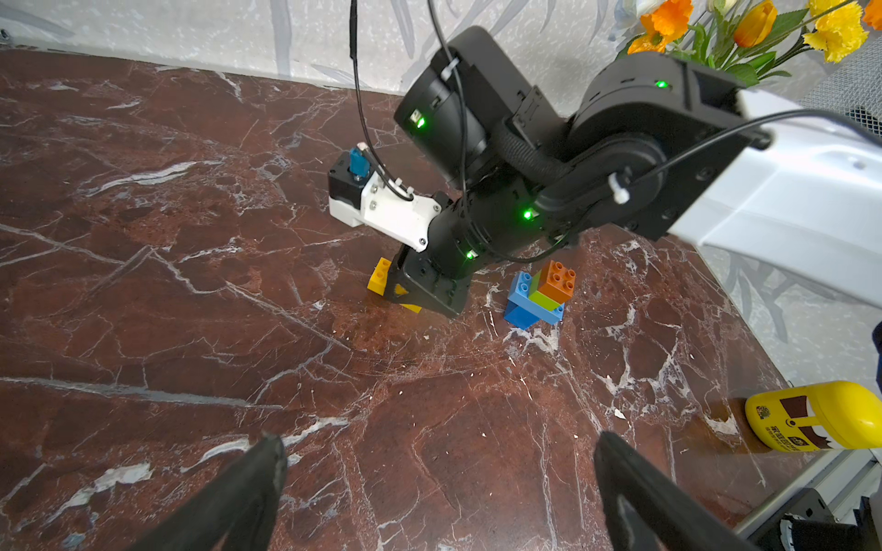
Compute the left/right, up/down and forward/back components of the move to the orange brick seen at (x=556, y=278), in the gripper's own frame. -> 12.6 centimeters right, 6.7 centimeters down, 23.3 centimeters forward.
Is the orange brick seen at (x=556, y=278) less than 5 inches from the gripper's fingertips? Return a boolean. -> False
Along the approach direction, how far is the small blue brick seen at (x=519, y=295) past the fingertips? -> 24.9 centimeters.
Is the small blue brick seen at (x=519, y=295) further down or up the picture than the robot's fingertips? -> Up.
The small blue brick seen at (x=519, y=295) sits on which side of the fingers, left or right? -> Right.
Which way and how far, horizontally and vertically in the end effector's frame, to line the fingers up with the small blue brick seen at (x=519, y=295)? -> 9.3 centimeters right, 9.7 centimeters down.
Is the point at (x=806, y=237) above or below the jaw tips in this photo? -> Above.
